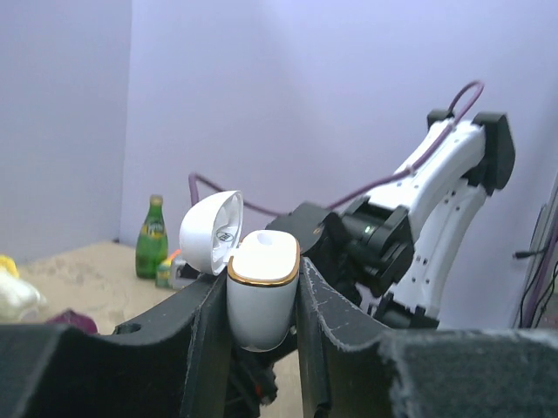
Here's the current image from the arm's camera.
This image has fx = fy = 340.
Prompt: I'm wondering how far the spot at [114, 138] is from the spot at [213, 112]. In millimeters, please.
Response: ~285 millimeters

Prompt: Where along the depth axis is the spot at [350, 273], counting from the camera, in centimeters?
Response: Depth: 32.3 centimeters.

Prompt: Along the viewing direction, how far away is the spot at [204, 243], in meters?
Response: Somewhere near 0.103 meters.

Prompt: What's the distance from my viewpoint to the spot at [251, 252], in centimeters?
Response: I'd estimate 11.5 centimeters.

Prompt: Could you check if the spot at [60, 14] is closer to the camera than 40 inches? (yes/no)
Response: Yes

